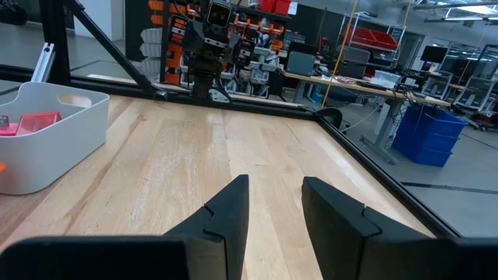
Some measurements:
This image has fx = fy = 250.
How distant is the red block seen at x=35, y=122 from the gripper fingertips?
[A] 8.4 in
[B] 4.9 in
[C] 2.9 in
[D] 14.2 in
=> D
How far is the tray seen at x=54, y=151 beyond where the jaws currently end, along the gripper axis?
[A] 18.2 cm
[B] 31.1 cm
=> A
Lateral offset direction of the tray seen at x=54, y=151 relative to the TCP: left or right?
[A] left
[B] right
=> A
